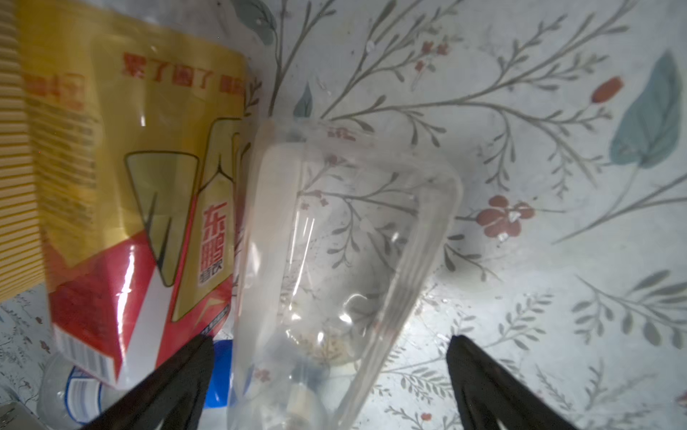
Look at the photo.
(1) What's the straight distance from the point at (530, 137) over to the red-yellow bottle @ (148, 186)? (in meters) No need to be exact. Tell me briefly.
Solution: About 0.14m.
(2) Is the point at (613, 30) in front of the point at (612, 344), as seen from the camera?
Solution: yep
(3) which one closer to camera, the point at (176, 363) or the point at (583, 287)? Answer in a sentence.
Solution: The point at (176, 363) sits closer.
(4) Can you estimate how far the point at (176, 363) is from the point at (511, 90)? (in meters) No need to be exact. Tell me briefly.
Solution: Somewhere around 0.14m.
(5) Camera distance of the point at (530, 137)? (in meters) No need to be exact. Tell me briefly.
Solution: About 0.09m from the camera.
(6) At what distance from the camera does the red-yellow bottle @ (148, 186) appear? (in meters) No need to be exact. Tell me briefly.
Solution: Close to 0.08m.
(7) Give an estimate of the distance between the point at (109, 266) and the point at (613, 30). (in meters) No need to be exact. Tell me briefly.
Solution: Estimated: 0.18m.
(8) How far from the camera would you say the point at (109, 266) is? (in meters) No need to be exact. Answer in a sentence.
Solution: It's roughly 0.08m from the lens.
